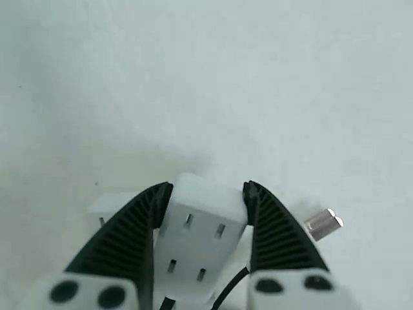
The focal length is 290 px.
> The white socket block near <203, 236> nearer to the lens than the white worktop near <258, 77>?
Yes.
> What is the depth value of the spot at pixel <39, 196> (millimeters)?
191 millimeters.
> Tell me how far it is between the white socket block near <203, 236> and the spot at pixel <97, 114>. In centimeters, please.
10.2 centimeters.
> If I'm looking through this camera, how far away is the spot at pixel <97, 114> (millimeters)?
176 millimeters.
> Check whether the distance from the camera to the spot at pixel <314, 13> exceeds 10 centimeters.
Yes.
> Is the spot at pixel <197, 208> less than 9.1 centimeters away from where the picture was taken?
No.
